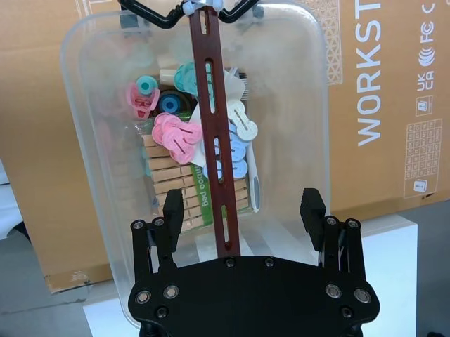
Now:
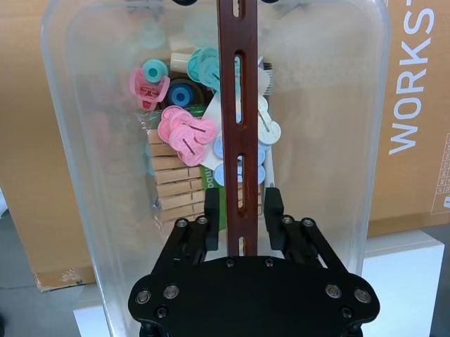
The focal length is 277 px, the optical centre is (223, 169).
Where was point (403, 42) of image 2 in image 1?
[358, 49]
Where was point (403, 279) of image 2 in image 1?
[385, 259]
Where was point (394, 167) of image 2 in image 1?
[365, 157]
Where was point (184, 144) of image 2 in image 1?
[175, 144]
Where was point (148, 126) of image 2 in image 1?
[143, 132]
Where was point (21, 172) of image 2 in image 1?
[33, 181]
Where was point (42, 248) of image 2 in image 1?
[52, 251]
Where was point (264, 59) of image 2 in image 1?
[239, 69]
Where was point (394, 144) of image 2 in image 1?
[362, 137]
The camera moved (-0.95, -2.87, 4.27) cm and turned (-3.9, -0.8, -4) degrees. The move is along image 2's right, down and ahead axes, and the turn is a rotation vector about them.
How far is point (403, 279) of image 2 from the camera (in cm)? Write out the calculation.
In image 1: (385, 259)
Lens distortion: small
Corrected for the turn = (385, 259) rotated by (3.9, 0.8, 4) degrees = (381, 250)
Shift in y = 250 - 279 = -29 px
Pixels from centre = 250 - 169 = 81 px
Depth = (focal length × move down - pixels from centre × move ahead) / shift = (277 × (-2.87) - 81 × 4.27) / (-29) = (-794.99 - 345.87) / (-29) = -1140.86 / (-29) = 39.3 cm
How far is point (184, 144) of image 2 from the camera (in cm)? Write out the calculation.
In image 1: (175, 144)
Lens distortion: small
Corrected for the turn = (175, 144) rotated by (3.9, 0.8, 4) degrees = (181, 122)
Shift in y = 122 - 144 = -22 px
Pixels from centre = 122 - 169 = -47 px
Depth = (focal length × move down - pixels from centre × move ahead) / shift = (277 × (-2.87) - (-47) × 4.27) / (-22) = (-794.99 - (-200.69)) / (-22) = -594.3 / (-22) = 27.0 cm
